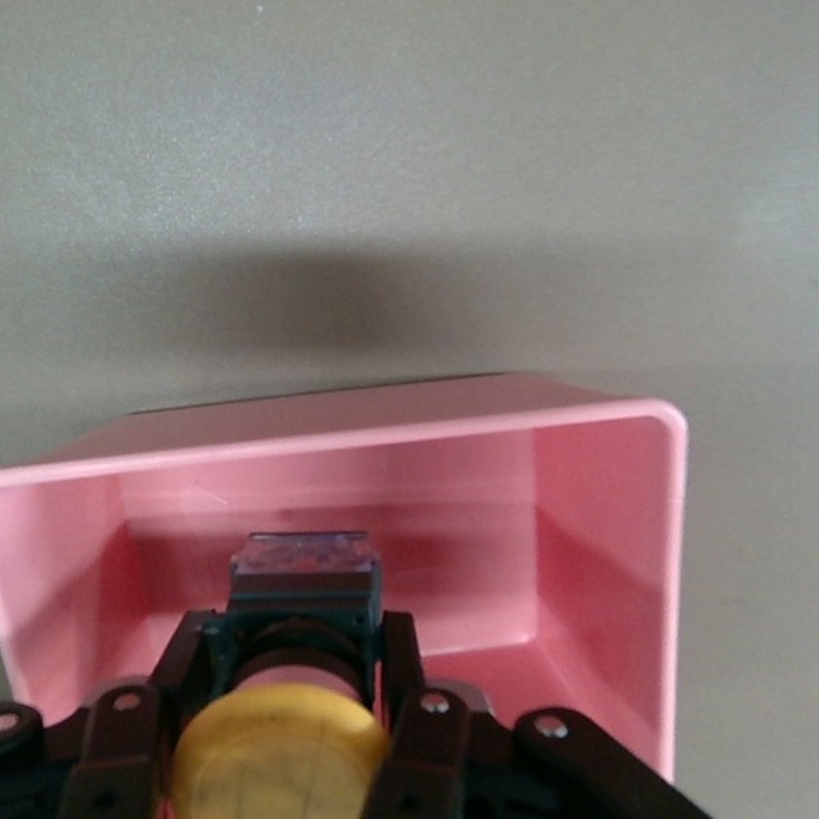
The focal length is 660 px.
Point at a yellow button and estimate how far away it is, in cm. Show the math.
Location: (277, 761)
Opposite edges: (176, 749), (388, 749)
Span in the image = 388 - 176 = 212 px
Real span: about 3.4 cm
Depth = focal length * real span / span in the image = 660 * 3.4 / 212 = 10.6 cm
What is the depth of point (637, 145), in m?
0.189
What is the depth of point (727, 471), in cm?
21.6
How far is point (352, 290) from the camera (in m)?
0.193
